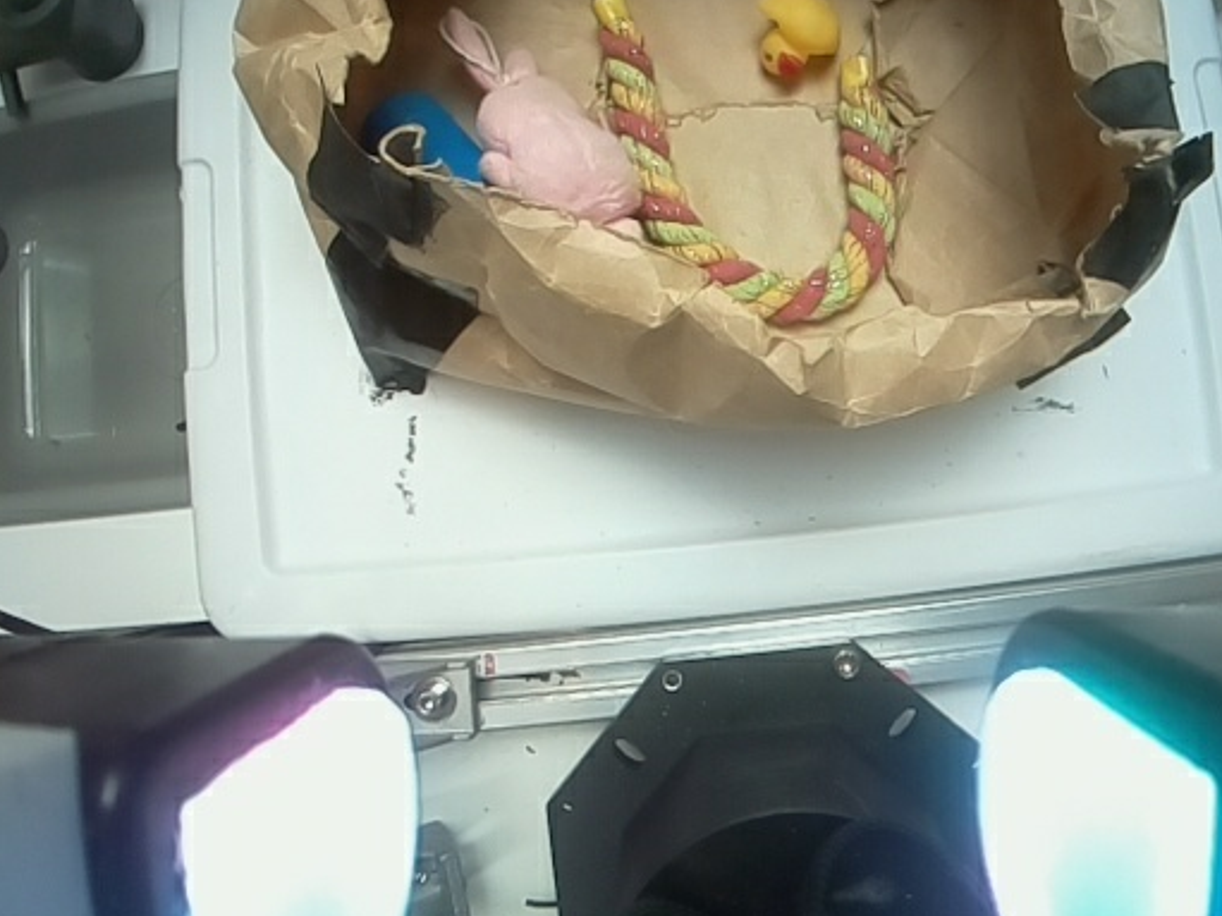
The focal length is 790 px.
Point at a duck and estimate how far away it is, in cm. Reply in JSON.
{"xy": [802, 34], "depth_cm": 28.4}
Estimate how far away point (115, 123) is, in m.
0.340
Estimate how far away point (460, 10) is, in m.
0.294
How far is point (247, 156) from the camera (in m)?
0.311
